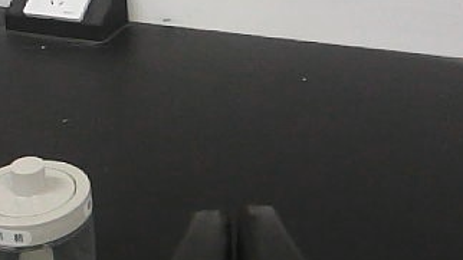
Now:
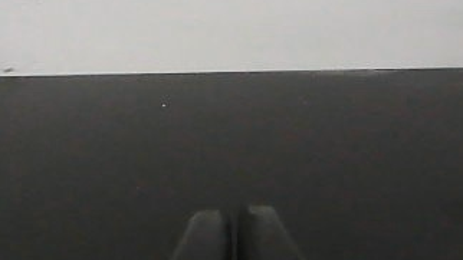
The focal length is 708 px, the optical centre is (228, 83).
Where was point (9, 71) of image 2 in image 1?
[167, 20]
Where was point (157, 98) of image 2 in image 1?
[299, 70]
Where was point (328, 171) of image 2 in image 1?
[454, 178]
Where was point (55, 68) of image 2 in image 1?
[208, 23]
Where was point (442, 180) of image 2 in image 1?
out of view
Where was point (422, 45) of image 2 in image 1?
out of view
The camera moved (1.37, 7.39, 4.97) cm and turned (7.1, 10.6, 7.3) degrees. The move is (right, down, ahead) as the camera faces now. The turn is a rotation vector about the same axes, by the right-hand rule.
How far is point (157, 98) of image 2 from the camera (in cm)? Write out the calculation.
Match in image 1: (299, 70)
Lens distortion: small
Without the rotation = (299, 70) rotated by (-7.1, -10.6, -7.3) degrees = (171, 157)
Parallax in y = 157 - 98 = 59 px
Pixels from centre = 157 - 83 = 74 px
Depth = (focal length × move down - pixels from centre × move ahead) / parallax = (708 × 7.39 - 74 × 4.97) / 59 = (5232.12 - 367.78) / 59 = 4864.34 / 59 = 82.4 cm
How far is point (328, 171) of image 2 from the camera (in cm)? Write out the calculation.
Match in image 1: (454, 178)
Lens distortion: small
Without the rotation = (454, 178) rotated by (-7.1, -10.6, -7.3) degrees = (335, 242)
Parallax in y = 242 - 171 = 71 px
Pixels from centre = 242 - 83 = 159 px
Depth = (focal length × move down - pixels from centre × move ahead) / parallax = (708 × 7.39 - 159 × 4.97) / 71 = (5232.12 - 790.23) / 71 = 4441.89 / 71 = 62.6 cm
